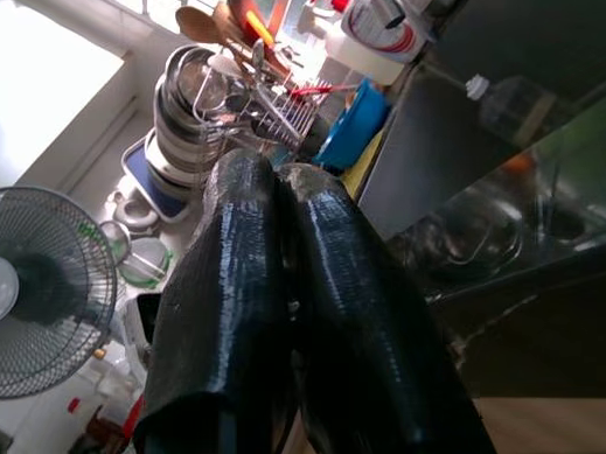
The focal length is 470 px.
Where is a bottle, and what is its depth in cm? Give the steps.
Location: (519, 111)
Endpoints: (499, 136), (529, 81)
Apparent span = √((529 - 499)² + (136 - 81)²) = 63 px
Physical span ≈ 7.6 cm
Distance = focal length · physical span / apparent span = 470 · 7.6 / 63 = 56.7 cm
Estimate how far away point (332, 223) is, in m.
0.068
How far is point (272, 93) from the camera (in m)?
0.907
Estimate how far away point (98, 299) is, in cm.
69.4
